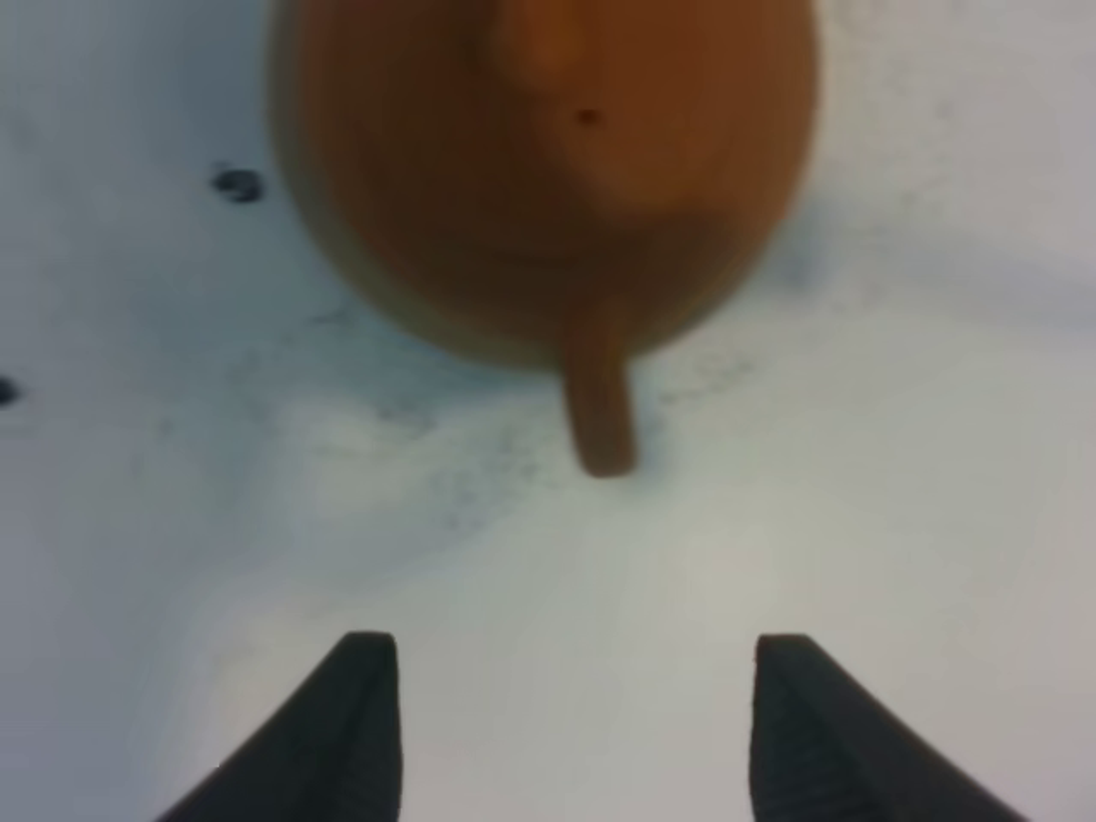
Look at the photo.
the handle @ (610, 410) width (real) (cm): 1.4
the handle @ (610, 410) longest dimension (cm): 3.8
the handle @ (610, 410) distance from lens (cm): 22.9
